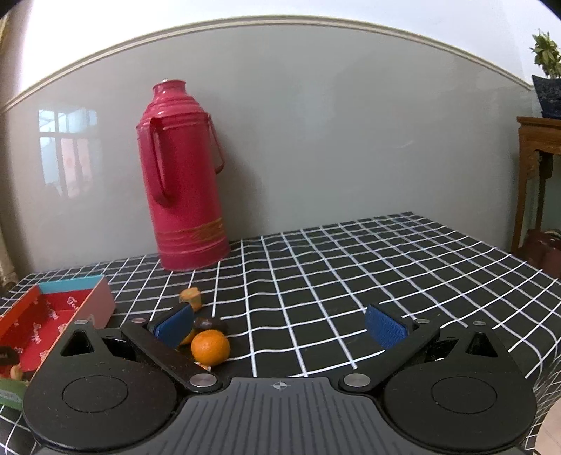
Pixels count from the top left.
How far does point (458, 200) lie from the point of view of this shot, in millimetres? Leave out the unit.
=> 692
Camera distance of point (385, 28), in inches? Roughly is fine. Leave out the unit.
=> 20
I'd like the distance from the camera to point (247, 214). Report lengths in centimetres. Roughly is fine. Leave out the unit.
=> 60
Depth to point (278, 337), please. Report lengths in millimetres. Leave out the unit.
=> 272
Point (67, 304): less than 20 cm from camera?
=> no
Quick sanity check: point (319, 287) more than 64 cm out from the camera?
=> no
